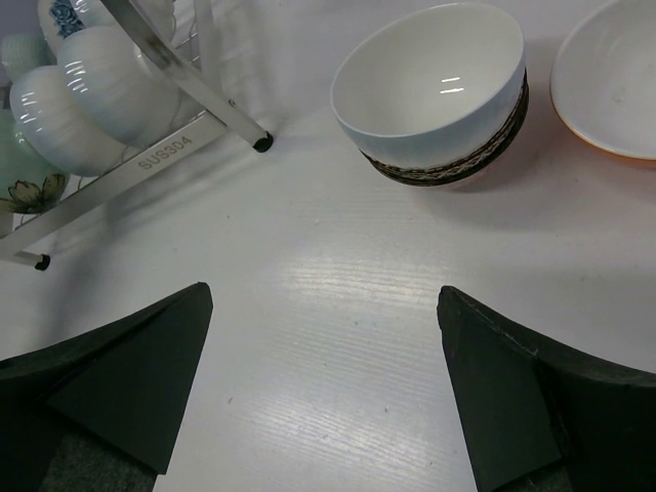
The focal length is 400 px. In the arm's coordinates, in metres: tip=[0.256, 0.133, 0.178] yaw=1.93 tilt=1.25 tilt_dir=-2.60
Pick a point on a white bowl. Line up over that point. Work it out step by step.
White bowl: pixel (51, 120)
Where the gripper would land: (440, 336)
Offset right in the picture ~ -0.324 m
Offset up in the picture ~ 0.204 m
Picture right, in the arm's axes = (cos(yaw), sin(yaw)) = (cos(1.93), sin(1.93)) = (-0.352, 0.936)
Picture up, in the arm's axes = (-sin(yaw), cos(yaw)) = (-0.936, -0.352)
Move = offset right * picture right + offset up * picture up = -0.324 * (-0.352, 0.936) + 0.204 * (-0.936, -0.352) = (-0.077, -0.375) m
Goal = tip + move = (0.256, 0.133) + (-0.077, -0.375) = (0.179, -0.242) m
Distance to move = sqrt((-0.077)**2 + (-0.375)**2) = 0.383 m
Lined up already (within 0.02 m)? 0.383 >= 0.02, so no
